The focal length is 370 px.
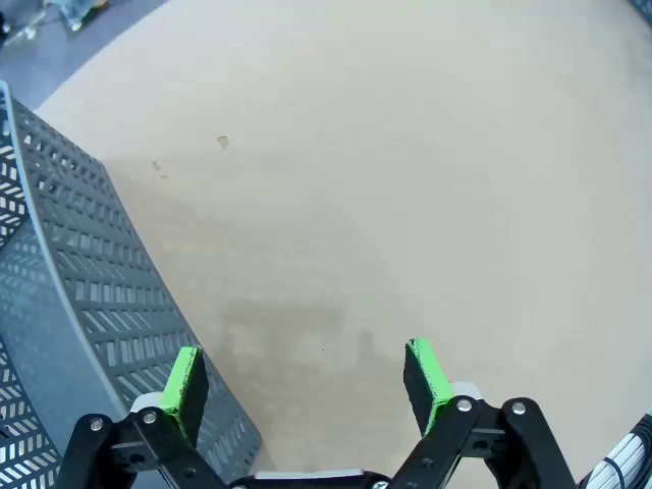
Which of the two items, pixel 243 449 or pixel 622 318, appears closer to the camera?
pixel 243 449

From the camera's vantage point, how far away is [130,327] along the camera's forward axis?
0.562 ft

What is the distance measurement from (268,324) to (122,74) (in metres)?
0.267

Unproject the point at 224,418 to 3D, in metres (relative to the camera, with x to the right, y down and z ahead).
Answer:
(-0.062, 0.104, 0.204)

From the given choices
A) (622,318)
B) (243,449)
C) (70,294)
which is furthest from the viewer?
(622,318)

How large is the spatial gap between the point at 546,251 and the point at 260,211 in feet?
0.706

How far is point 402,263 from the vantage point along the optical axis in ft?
0.820

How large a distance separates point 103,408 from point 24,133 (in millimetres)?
216

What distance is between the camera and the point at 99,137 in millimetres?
279

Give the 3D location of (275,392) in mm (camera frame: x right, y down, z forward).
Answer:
(-35, 102, 245)

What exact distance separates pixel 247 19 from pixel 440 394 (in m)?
0.324

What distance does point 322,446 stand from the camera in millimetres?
238

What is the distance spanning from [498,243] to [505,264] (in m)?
0.016

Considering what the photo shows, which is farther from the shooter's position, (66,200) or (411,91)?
(411,91)

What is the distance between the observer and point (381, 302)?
9.75 inches

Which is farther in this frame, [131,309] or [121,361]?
[131,309]

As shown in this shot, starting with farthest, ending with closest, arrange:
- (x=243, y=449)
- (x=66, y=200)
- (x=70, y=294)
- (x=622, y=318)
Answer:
(x=622, y=318) > (x=243, y=449) > (x=66, y=200) > (x=70, y=294)

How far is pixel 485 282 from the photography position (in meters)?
0.245

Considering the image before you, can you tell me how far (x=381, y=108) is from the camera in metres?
0.264

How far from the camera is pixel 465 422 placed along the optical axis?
0.298 ft

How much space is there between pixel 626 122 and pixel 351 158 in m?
0.270

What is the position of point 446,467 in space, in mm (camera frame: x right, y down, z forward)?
(29, 53, 75)

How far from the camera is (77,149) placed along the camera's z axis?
0.753 ft
